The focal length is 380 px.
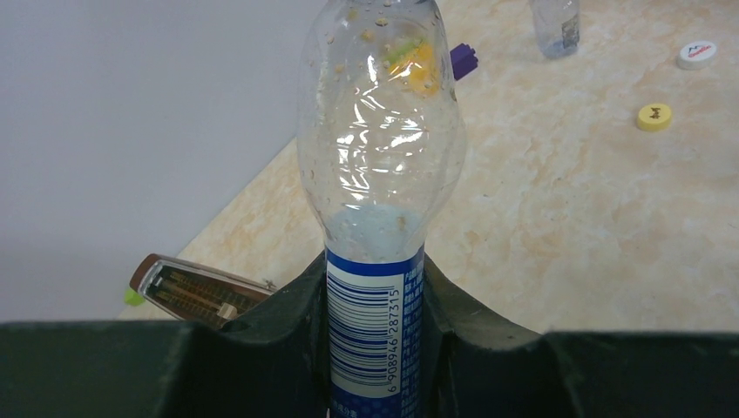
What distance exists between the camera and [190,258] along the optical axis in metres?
0.68

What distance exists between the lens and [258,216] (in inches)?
25.63

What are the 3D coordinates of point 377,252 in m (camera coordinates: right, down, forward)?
(0.001, 0.011, 0.093)

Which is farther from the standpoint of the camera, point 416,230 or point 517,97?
point 517,97

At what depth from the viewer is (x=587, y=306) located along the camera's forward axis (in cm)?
34.5

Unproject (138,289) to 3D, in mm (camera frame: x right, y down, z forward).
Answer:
(-225, 76, 353)

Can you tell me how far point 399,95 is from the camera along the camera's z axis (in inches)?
3.67

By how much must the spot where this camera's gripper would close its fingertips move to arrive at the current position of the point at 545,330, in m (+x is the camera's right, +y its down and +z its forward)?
(0.159, 0.095, 0.203)

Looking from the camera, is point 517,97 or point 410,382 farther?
point 517,97

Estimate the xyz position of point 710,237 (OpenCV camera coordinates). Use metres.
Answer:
(0.295, 0.025, 0.327)

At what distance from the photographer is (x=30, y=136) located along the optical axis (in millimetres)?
507

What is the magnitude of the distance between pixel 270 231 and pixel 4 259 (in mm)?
391

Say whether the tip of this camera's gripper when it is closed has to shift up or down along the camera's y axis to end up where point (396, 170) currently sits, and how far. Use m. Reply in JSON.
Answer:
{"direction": "up", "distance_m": 0.029}

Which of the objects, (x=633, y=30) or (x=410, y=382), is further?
(x=633, y=30)

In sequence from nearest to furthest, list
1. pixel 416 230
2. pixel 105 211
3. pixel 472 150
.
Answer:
pixel 416 230
pixel 472 150
pixel 105 211

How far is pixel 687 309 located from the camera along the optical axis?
0.31m

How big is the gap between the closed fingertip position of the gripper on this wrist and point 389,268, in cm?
5.6

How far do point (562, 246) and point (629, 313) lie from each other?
0.276ft

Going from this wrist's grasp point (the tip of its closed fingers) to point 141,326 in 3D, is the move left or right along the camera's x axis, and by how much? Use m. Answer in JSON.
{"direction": "left", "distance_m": 0.021}

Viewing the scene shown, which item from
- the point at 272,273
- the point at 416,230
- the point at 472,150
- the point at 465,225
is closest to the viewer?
the point at 416,230

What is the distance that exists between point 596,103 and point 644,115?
0.06 meters

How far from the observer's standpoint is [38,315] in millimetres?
625

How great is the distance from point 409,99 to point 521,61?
1.737 feet

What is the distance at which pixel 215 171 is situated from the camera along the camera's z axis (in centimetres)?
67.6

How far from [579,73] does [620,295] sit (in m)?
0.30

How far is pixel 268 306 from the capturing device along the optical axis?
87mm

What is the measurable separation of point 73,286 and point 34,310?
2.52 inches
